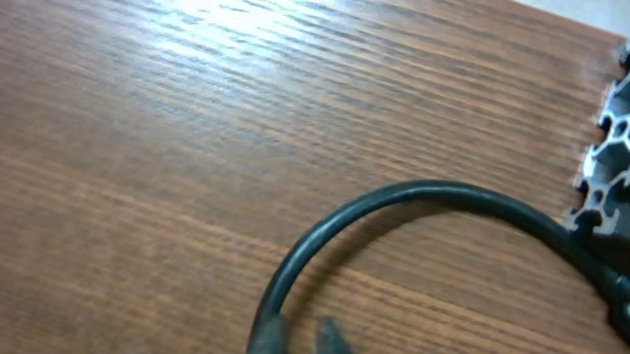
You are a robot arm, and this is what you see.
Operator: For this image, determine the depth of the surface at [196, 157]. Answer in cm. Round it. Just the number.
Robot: 12
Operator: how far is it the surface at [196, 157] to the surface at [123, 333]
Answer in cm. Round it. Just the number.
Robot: 6
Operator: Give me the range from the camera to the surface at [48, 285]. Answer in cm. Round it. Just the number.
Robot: 12
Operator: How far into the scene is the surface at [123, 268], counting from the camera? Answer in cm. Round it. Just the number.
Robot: 12
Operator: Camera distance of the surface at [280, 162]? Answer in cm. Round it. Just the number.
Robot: 12
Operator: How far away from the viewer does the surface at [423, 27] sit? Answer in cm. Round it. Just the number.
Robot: 12
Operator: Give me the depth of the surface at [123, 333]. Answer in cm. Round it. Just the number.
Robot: 12
